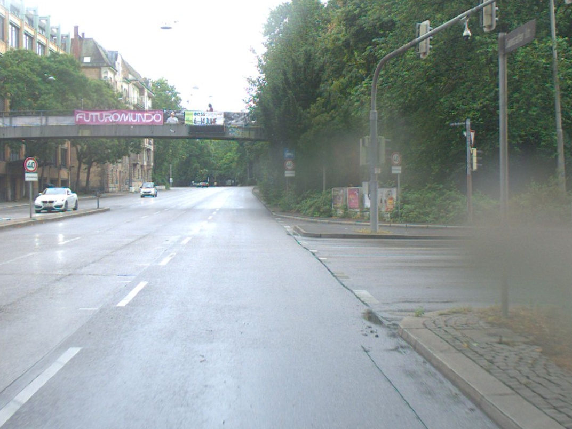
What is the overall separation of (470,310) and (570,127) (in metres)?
37.4

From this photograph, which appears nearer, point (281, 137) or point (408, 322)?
point (408, 322)

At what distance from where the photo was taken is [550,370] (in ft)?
22.8

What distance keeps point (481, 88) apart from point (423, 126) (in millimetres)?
3851

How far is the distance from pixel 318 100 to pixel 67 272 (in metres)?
33.4

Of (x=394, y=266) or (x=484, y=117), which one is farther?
(x=484, y=117)

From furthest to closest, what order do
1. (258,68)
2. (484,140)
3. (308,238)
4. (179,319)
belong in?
(258,68), (484,140), (308,238), (179,319)

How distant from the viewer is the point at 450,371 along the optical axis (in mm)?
7385

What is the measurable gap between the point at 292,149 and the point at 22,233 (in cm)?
2459

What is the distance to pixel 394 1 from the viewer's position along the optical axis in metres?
41.1

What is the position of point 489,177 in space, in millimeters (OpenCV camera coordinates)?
(9990, -1729, 42430)

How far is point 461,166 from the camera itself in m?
42.0

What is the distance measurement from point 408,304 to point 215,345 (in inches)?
158

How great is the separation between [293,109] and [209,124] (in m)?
13.3

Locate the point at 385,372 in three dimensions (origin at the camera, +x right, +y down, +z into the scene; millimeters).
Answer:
(845, 1275, 7397)

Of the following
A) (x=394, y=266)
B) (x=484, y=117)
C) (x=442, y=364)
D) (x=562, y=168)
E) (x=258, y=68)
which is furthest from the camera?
(x=258, y=68)

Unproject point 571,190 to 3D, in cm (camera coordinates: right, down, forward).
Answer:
(1246, -102, 3786)

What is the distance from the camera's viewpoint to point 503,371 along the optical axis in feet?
22.6

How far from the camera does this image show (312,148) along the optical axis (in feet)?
154

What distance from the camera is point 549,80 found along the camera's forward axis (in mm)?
45107

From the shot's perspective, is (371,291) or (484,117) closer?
(371,291)

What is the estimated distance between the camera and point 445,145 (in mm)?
43016

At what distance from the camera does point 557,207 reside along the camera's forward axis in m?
37.0
